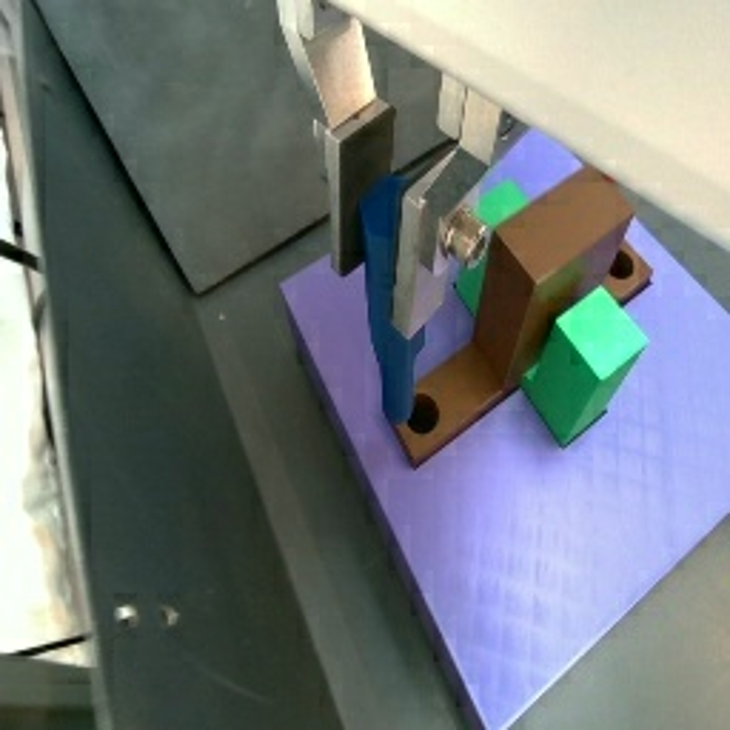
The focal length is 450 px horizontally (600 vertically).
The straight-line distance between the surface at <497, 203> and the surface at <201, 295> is 0.25 m.
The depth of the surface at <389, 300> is 0.15 m.
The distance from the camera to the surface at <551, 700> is 0.24 m.
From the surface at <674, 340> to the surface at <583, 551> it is 0.12 m.
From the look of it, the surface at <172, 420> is 0.25 m from the camera.
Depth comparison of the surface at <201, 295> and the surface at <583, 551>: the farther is the surface at <201, 295>.
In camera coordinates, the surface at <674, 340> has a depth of 0.26 m.
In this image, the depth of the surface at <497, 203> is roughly 0.25 m.
